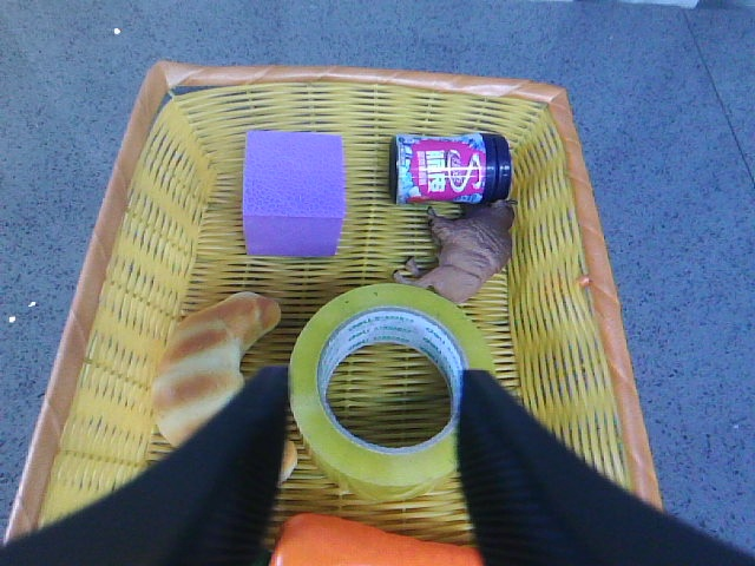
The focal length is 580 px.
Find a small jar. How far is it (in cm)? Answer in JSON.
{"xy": [465, 168], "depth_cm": 38.7}
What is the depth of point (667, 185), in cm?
45.3
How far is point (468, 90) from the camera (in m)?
0.407
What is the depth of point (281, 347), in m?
0.363
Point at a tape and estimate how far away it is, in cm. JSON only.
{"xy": [405, 315], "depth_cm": 33.2}
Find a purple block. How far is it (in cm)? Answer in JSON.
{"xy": [295, 171], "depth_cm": 35.3}
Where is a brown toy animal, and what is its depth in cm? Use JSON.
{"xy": [476, 241], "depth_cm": 37.5}
